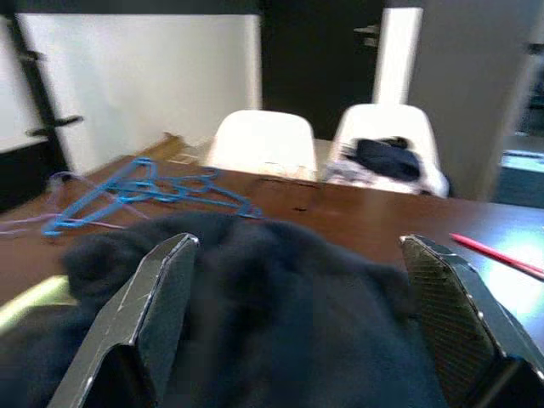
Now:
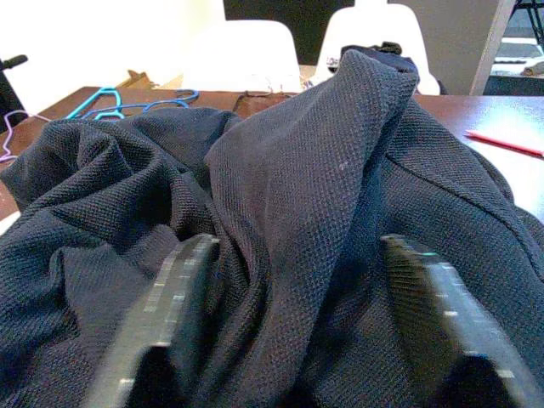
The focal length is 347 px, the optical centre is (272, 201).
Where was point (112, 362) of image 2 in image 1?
on the gripper
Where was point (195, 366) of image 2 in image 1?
on the gripper
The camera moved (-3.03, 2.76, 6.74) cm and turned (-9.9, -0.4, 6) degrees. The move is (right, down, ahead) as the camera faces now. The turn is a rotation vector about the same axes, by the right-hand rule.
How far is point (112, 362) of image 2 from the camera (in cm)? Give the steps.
Match in image 1: it moves with the camera, so can't triangulate
Depth by eye ~ 6.1 cm
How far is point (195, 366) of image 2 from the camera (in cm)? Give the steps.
Match in image 1: it moves with the camera, so can't triangulate
Depth by eye ~ 7.6 cm
